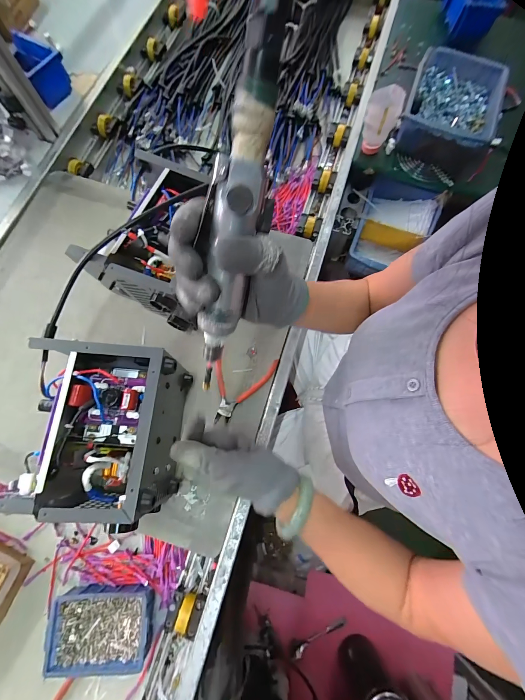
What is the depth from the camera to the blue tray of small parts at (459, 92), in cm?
65.0
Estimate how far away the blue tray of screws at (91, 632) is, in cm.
46.4
